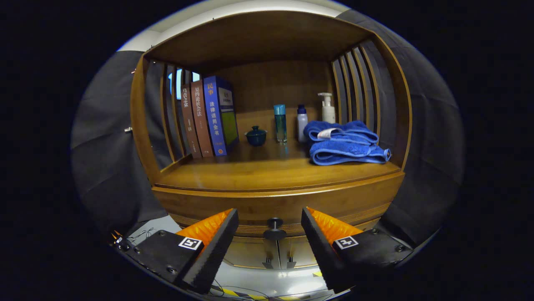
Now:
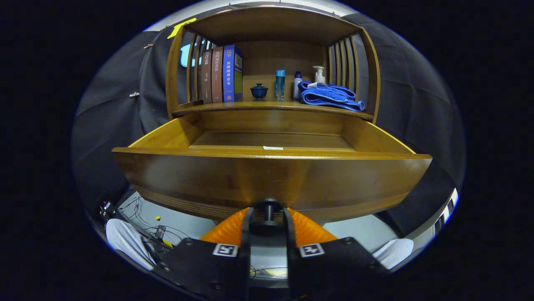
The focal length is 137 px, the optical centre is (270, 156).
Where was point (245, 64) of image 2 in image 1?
[237, 98]
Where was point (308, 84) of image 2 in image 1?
[319, 133]
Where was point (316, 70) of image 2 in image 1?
[322, 98]
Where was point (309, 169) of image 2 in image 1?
moved
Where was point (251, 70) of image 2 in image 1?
[244, 105]
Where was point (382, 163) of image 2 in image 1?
moved
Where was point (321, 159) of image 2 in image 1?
moved
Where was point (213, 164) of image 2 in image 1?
moved
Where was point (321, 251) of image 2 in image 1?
on the gripper
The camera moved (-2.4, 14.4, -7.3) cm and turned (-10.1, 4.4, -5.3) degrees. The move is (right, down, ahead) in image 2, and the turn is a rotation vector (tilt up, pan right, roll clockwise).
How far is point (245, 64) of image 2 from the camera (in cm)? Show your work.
Same point in image 1: (237, 98)
Lens distortion: too large to triangulate
Depth ≈ 51.2 cm
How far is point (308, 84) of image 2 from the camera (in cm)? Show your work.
Same point in image 1: (319, 133)
Lens distortion: too large to triangulate
Depth ≈ 33.1 cm
